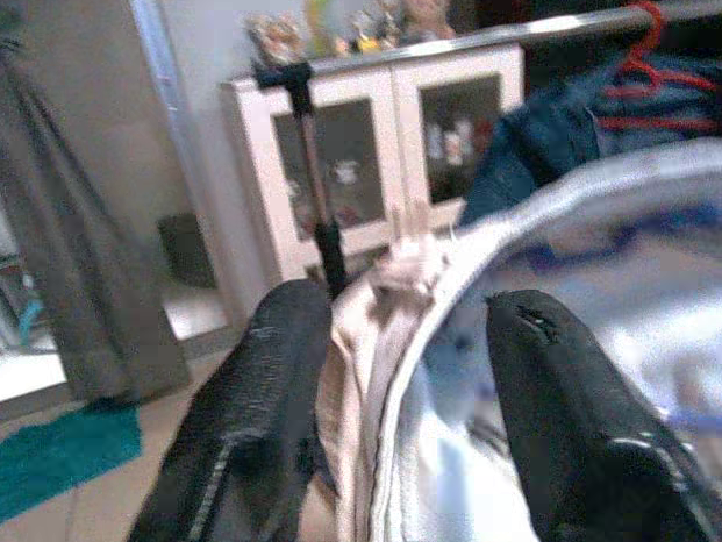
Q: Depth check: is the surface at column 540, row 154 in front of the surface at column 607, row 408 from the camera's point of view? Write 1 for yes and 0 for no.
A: 0
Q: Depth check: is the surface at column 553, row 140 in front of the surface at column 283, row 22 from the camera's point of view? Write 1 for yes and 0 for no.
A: 1
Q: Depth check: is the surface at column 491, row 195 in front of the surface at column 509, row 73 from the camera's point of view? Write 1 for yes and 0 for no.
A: 1
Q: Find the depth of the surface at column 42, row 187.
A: 40.3 inches.
